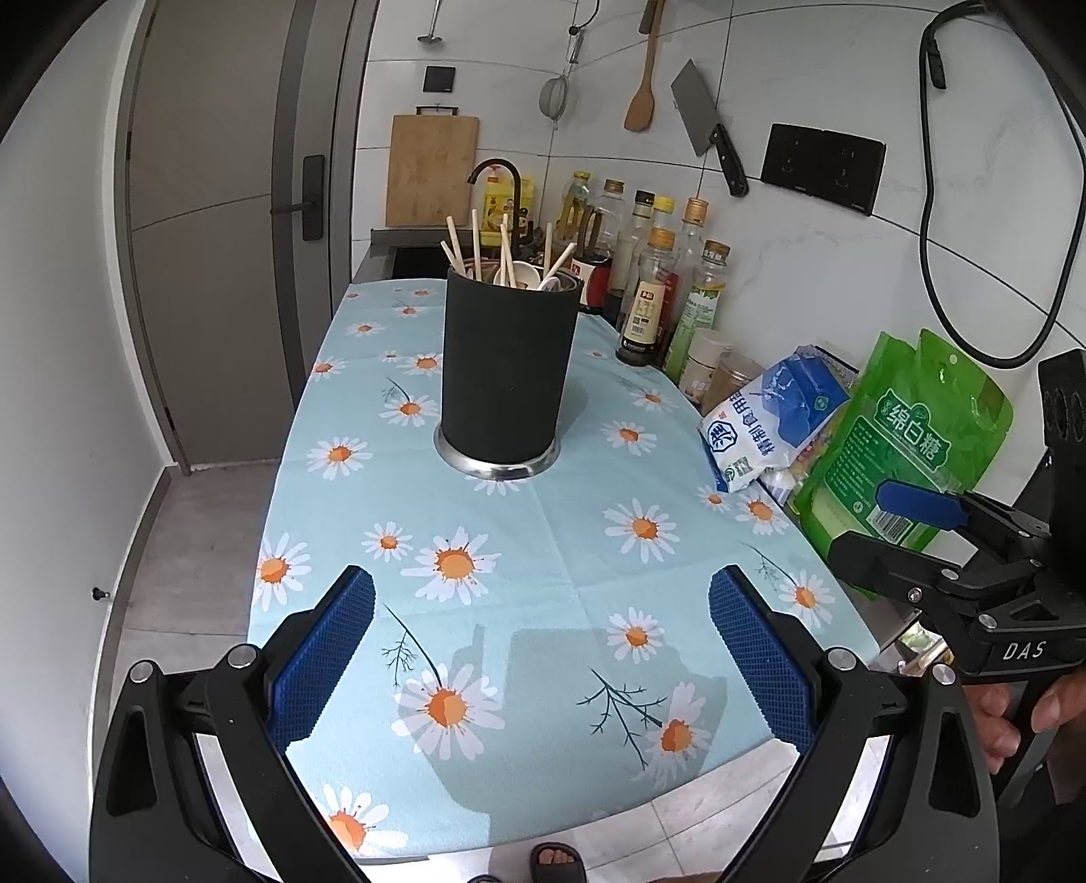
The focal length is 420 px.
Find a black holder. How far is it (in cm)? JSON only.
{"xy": [508, 371], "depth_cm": 30.6}
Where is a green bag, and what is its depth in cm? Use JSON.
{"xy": [903, 442], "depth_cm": 26.4}
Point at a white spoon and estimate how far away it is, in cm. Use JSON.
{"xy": [520, 274], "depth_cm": 35.2}
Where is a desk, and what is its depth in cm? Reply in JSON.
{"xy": [544, 544], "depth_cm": 31.1}
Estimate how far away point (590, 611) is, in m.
0.268
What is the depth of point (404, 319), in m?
0.614
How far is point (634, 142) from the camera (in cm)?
65.0
